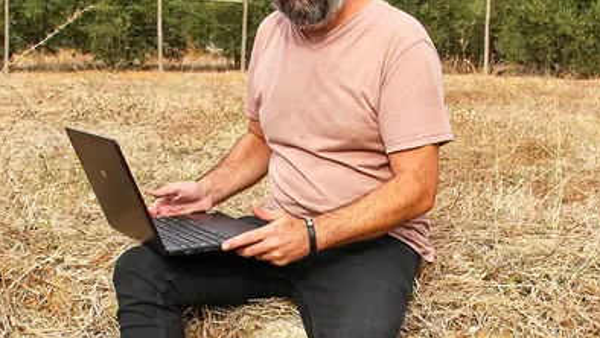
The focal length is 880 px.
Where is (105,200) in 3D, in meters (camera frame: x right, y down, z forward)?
(-0.56, 0.09, 2.53)

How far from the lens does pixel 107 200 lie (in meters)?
2.52

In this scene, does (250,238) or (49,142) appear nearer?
(250,238)

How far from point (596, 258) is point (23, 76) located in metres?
11.2

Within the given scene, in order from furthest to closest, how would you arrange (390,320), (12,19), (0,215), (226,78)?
(12,19) > (226,78) > (0,215) > (390,320)

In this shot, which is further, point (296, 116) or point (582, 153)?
point (582, 153)

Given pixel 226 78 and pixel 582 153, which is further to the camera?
pixel 226 78

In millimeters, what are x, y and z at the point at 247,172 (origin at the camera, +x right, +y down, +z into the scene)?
(-172, 15, 2913)

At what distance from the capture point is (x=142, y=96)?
873 cm

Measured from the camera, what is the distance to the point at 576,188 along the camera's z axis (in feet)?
14.8

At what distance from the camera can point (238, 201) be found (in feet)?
13.8

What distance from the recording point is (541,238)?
11.1ft

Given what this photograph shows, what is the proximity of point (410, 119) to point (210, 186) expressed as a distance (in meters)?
0.77

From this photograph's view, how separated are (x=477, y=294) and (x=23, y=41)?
1681 centimetres

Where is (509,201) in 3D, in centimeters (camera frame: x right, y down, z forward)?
(89, 14, 377)

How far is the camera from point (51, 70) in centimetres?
1787

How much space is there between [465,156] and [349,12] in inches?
120

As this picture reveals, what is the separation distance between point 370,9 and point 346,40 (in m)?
0.12

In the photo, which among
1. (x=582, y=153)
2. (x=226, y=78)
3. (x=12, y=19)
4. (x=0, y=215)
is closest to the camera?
(x=0, y=215)

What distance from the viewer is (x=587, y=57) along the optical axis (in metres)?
18.3

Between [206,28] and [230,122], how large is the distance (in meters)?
12.1

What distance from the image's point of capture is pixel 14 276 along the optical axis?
9.99 feet

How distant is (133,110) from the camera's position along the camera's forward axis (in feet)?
24.8
